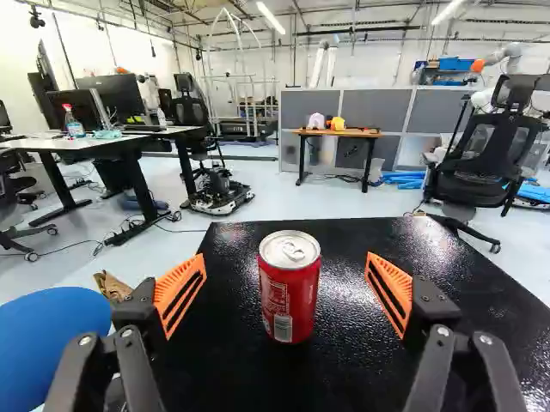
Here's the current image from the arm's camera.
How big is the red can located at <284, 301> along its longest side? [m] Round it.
0.11 m
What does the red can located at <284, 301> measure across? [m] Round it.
0.05 m
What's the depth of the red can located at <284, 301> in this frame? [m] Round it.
0.18 m
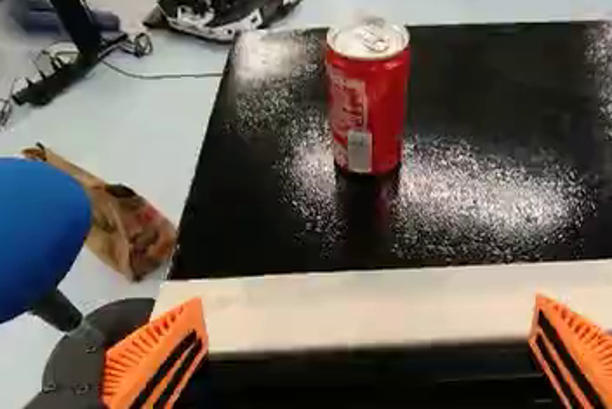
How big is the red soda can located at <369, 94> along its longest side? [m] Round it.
0.11 m
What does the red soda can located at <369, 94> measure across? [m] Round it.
0.06 m
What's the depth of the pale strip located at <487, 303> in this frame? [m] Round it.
0.26 m
